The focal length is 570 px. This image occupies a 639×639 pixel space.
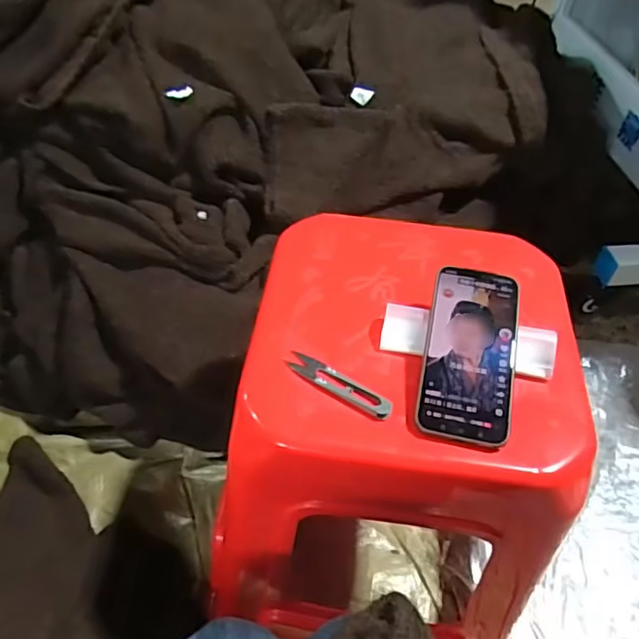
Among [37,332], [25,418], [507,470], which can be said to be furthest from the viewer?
[25,418]

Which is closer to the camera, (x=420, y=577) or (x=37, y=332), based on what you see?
(x=420, y=577)

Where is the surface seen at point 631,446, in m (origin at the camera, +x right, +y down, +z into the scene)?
(0.574, 0.233, 1.050)

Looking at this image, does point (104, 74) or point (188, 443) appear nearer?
point (104, 74)

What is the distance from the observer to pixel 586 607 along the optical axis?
0.854 metres

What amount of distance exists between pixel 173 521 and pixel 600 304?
3.205ft

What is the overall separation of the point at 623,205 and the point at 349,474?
104.0cm

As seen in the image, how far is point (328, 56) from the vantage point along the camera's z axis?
1022mm

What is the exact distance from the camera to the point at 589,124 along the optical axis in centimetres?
110.5

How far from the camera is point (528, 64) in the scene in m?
1.033

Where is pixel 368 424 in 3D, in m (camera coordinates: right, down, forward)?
(0.040, 0.086, 0.468)

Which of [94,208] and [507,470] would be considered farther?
[94,208]

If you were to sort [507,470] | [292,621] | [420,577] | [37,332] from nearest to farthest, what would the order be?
[507,470] → [292,621] → [420,577] → [37,332]

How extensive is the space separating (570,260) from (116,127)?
3.092 ft

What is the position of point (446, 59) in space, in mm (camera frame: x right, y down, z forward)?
(214, -439, 963)

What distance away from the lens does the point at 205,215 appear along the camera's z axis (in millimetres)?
866

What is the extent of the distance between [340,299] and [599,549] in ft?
2.205

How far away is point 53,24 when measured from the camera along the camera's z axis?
0.929m

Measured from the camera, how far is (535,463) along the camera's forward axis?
17.75 inches

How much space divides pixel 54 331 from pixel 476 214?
0.780 m

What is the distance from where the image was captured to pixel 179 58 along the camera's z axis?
906 millimetres

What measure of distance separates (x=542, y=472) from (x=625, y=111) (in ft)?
3.786

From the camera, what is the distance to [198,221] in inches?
34.08
